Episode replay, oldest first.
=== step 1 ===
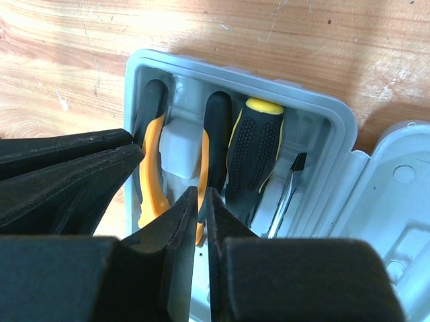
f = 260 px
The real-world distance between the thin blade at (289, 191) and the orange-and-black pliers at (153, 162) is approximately 3.2 inches.
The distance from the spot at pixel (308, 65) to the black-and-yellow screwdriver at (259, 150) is 1.9 inches.
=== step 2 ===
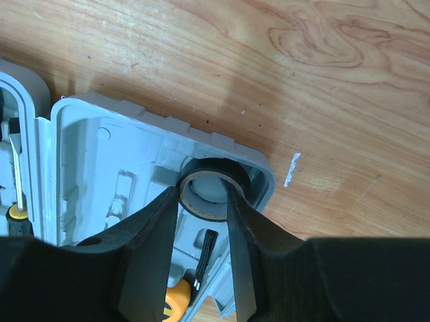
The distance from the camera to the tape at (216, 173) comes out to 5.4 inches.
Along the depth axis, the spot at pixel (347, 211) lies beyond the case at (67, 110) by 1.6 inches.
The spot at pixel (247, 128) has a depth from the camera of 5.8 inches.
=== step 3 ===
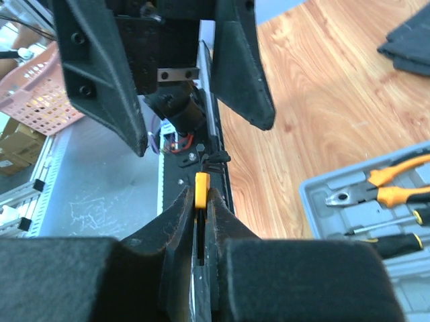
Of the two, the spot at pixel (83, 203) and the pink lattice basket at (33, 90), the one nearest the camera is the spot at pixel (83, 203).
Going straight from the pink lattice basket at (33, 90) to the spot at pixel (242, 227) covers 31.9 inches.
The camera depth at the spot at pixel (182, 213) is 4.0 inches.
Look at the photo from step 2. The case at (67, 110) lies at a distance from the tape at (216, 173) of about 3.2 inches.
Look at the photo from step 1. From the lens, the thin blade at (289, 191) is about 5.1 inches away.
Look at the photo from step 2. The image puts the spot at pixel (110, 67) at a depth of 5.4 inches.
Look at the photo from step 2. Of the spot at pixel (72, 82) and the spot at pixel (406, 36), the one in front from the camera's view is the spot at pixel (406, 36).
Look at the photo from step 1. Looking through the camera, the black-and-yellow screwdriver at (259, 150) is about 4.8 inches away.
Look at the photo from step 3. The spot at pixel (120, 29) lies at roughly 6.2 inches from the camera.
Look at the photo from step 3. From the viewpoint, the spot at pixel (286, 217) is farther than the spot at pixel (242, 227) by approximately 10.5 inches.
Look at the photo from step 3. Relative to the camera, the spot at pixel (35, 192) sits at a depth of 27.1 inches.
